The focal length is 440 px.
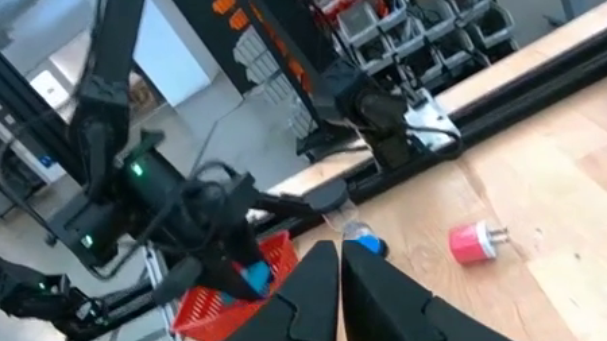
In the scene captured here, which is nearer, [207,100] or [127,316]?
[127,316]

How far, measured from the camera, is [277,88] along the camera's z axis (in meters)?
2.754

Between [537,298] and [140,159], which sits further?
[140,159]

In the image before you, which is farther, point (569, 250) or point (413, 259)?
point (413, 259)

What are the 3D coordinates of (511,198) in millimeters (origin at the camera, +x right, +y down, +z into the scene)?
(215, 30, 456)

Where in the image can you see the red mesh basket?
(225, 301)

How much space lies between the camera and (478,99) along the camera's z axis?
612mm

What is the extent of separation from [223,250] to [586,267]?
1.064 ft

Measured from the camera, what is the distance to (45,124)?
0.553 metres

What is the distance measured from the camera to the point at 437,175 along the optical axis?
559mm

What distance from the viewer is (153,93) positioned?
14.744 ft

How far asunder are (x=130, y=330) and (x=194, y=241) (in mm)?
356

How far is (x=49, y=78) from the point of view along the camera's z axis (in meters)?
4.014

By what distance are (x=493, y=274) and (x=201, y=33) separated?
4155mm

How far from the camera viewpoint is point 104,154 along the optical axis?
1.352 ft

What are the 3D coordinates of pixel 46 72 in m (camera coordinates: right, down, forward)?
(-2.387, -0.913, 4.000)

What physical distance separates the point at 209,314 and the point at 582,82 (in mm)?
534

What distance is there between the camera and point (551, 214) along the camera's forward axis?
1.345 ft
